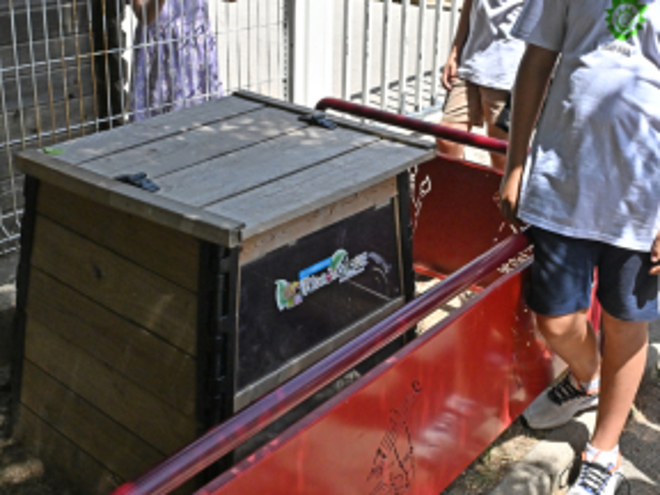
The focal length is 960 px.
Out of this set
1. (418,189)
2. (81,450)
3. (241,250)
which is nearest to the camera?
(241,250)

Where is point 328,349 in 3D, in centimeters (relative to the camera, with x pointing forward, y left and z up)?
(290, 0, -30)

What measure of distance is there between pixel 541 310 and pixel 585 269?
0.19m

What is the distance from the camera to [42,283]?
9.55 ft

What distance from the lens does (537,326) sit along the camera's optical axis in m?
2.95

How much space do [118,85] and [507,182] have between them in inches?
84.4

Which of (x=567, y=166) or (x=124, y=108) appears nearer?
(x=567, y=166)

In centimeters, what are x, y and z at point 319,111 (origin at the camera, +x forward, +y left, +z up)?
(360, 4, 51)

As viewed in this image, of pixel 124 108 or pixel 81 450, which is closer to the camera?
pixel 81 450

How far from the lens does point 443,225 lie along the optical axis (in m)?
4.02

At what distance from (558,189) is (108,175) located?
1.24 meters

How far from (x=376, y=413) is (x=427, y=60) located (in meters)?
6.01

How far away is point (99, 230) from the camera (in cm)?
270

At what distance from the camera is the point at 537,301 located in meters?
2.85

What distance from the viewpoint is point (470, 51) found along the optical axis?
451 centimetres

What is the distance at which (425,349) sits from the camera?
2469mm

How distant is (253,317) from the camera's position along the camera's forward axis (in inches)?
103

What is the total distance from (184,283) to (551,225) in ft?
3.33

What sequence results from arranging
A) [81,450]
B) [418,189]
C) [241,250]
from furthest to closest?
[418,189]
[81,450]
[241,250]

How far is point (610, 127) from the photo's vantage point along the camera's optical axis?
2.53 m

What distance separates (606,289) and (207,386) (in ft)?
3.80

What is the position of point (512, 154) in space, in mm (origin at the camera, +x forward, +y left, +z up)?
(2836, -547, 278)

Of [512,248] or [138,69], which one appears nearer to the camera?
[512,248]
